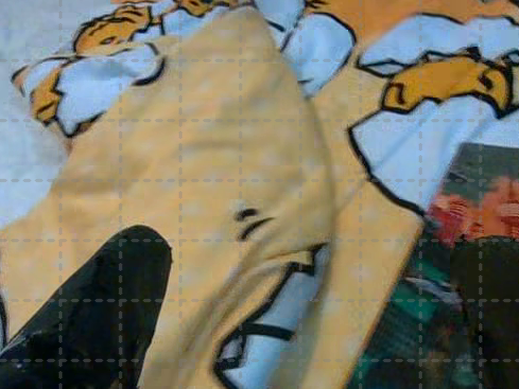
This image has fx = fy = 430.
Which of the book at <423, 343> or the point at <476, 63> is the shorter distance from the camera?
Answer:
The closer one is the book at <423, 343>.
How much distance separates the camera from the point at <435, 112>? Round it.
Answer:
I'd say 32 centimeters.
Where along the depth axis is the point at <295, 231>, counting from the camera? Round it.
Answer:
Looks like 25 centimeters.
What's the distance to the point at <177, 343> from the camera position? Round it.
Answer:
20 centimeters or so.
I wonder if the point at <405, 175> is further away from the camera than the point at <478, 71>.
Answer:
No
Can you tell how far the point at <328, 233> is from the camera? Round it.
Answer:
Looks like 26 centimeters.
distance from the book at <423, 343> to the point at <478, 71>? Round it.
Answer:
I get 23 centimeters.
